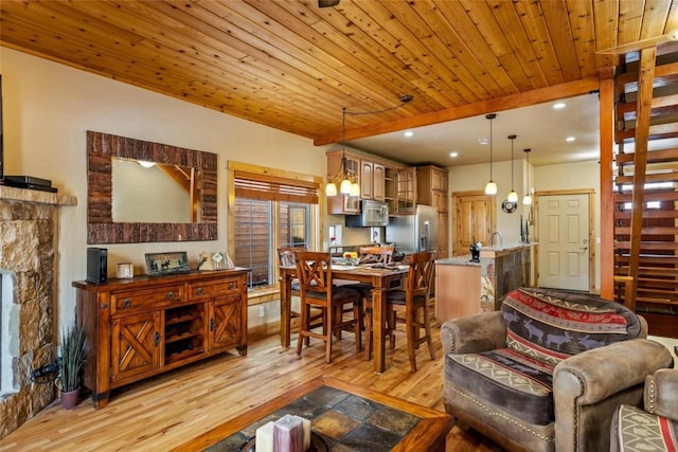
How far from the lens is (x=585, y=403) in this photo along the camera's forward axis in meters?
1.66

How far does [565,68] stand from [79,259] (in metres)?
4.30

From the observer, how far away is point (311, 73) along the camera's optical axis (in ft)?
10.3

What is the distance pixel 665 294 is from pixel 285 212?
485 cm

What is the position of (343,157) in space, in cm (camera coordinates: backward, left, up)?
(-509, -7, 96)

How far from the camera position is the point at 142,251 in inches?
132

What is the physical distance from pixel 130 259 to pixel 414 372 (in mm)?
2707

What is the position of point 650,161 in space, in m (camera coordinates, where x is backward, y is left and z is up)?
(-3.28, -2.80, 0.58)

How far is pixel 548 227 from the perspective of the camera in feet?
24.6

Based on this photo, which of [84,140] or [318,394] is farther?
[84,140]

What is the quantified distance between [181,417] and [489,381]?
6.56 ft

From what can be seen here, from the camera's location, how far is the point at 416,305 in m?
3.33

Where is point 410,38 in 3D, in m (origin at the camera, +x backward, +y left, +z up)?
(-2.59, -0.51, 1.33)

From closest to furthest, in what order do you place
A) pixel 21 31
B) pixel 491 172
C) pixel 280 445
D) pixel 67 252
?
pixel 280 445 < pixel 21 31 < pixel 67 252 < pixel 491 172

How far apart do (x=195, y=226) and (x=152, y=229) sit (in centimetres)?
45

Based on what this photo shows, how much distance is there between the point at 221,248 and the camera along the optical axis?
404 centimetres

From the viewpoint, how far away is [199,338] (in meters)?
3.32

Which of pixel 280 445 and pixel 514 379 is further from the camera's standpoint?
pixel 514 379

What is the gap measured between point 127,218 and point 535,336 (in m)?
3.38

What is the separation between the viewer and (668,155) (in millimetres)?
3121

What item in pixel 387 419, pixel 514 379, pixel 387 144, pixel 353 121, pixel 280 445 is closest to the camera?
pixel 280 445

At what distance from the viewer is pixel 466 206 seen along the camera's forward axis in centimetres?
734

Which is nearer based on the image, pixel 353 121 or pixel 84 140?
pixel 84 140
